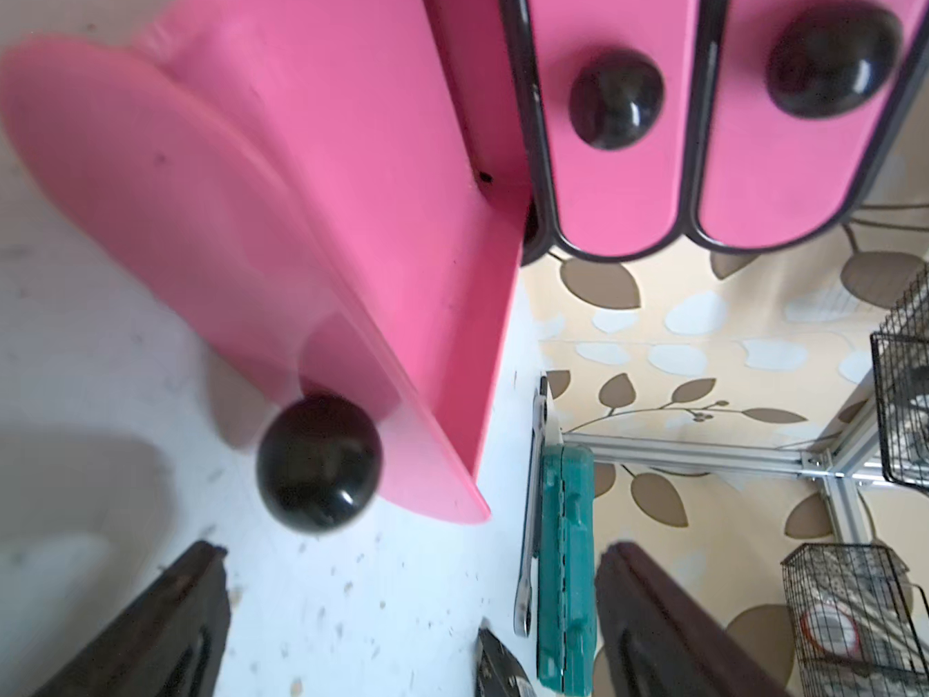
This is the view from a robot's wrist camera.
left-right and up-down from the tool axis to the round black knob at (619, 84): right 7 centimetres, up 8 centimetres
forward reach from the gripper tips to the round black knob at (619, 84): 10 centimetres
